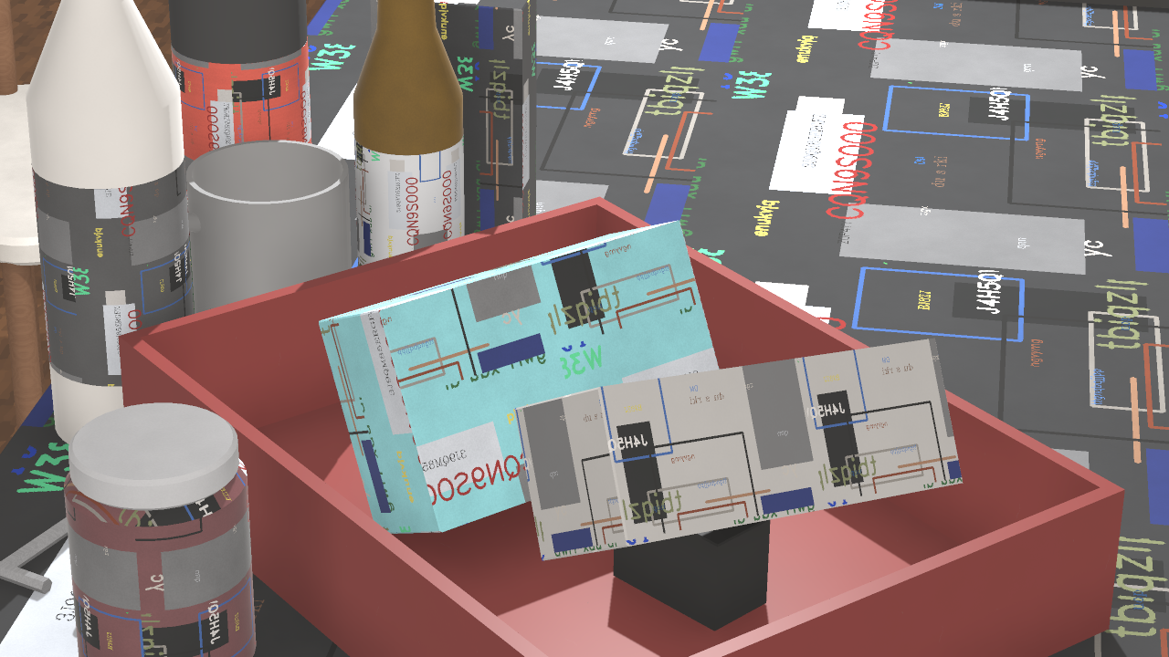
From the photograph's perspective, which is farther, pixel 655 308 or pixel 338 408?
pixel 338 408

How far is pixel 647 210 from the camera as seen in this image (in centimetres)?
168.1

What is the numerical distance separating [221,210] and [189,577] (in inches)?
12.40

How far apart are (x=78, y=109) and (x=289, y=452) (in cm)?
21.1

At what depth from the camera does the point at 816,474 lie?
1196mm

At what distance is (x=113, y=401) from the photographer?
4.543 feet

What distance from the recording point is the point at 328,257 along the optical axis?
1458 millimetres

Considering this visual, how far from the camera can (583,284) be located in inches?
52.09

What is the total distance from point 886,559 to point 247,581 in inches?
12.38

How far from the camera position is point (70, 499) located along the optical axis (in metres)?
1.171

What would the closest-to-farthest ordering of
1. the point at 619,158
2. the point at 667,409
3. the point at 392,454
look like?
the point at 667,409 → the point at 392,454 → the point at 619,158

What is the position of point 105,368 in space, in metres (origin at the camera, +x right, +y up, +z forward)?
(-0.244, -0.020, 1.376)

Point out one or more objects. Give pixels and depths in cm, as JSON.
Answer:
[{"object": "jar", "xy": [160, 535], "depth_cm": 115.5}]

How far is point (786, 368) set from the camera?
1196 millimetres

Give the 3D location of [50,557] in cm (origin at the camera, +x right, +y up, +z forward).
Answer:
(-25.8, -11.1, 130.9)

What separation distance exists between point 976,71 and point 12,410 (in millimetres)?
1704

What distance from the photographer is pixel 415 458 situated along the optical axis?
4.170 ft

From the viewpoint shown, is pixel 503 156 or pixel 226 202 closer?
pixel 226 202
